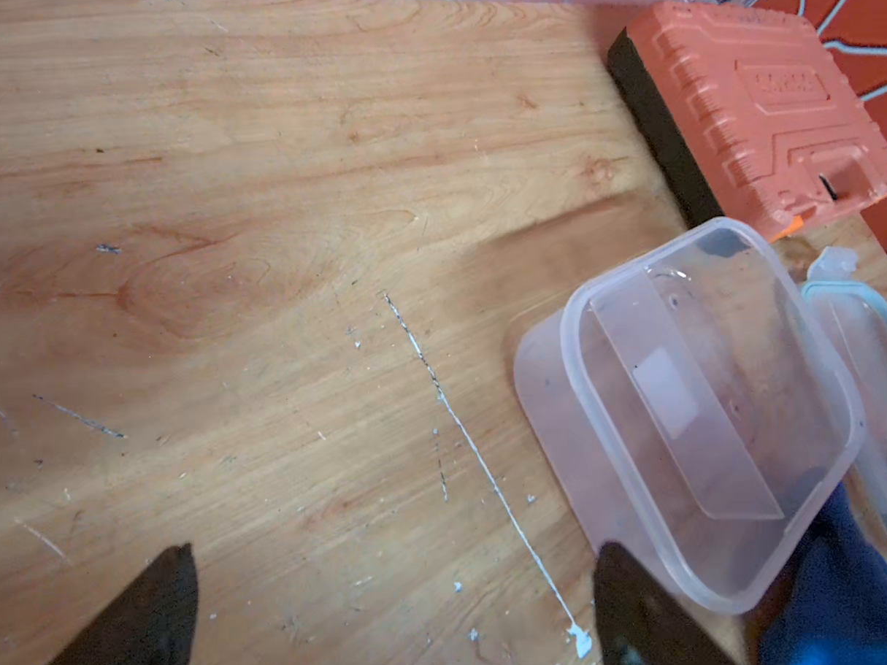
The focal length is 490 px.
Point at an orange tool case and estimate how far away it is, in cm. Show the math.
Position in the image: (769, 146)
Edges: (698, 4), (811, 224)
Size in the image = √((811 - 698)² + (224 - 4)²) = 247 px
True size ≈ 18.4 cm
Depth = focal length · true size / size in the image = 490 · 18.4 / 247 = 36.5 cm
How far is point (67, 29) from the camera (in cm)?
23.4
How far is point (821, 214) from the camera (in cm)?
36.7
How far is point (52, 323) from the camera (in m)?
0.187
